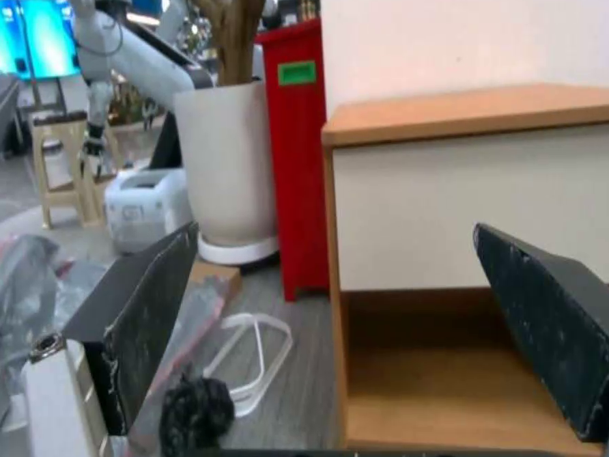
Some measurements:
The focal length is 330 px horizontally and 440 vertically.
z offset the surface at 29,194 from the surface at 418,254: 7.8 feet
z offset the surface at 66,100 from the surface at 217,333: 12.8 feet
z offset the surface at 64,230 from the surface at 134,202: 1.8 feet
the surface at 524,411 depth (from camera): 1.8 feet
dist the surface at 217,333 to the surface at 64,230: 5.2 feet
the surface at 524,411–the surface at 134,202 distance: 4.6 feet
